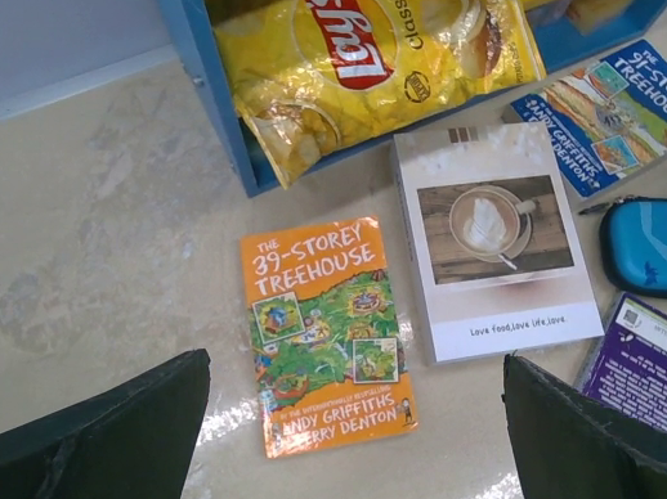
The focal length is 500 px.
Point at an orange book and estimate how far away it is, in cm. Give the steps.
Pixel: (328, 340)
Endpoints: (308, 227), (343, 444)
Apparent size = sqrt((343 - 308)**2 + (444 - 227)**2) = 220 px
Actual size ~ 19.4 cm
Distance = focal length * actual size / apparent size = 500 * 19.4 / 220 = 44.1 cm
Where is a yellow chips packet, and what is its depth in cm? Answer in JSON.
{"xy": [359, 55], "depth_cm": 36.6}
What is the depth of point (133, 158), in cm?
49.1
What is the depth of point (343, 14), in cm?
36.6
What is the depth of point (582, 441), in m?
0.089
